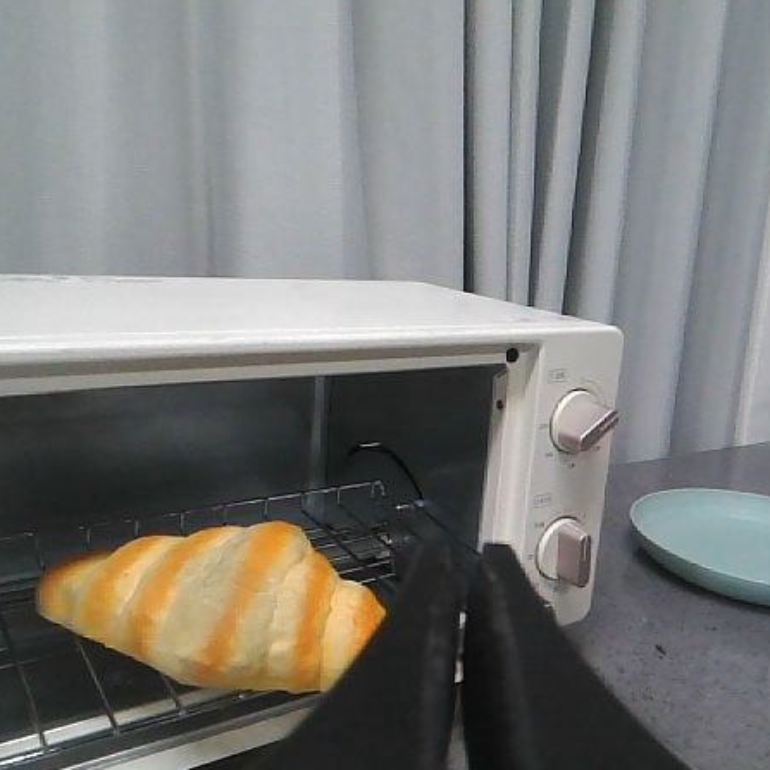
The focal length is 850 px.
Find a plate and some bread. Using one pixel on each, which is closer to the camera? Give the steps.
Plate: pixel (753, 548), depth ≈ 65.4 cm
Bread: pixel (217, 605), depth ≈ 34.0 cm
Depths: 34.0 < 65.4
Answer: bread
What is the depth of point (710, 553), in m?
0.641
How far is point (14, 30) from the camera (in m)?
0.565
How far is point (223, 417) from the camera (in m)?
0.572
